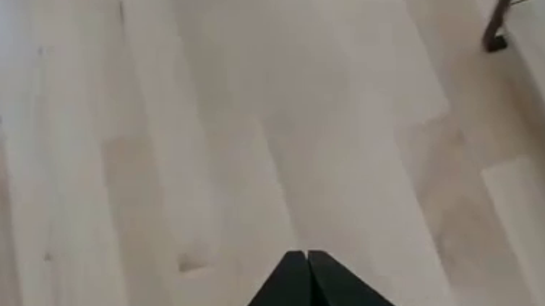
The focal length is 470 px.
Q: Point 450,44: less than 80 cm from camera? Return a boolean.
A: true
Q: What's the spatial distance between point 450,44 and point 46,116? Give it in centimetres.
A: It's about 35.4 cm.
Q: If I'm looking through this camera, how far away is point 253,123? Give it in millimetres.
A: Approximately 384 mm.
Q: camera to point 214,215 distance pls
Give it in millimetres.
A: Depth: 366 mm.
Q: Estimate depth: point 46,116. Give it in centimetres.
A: 42.7 cm or so.
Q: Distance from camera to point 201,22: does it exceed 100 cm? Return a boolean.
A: false
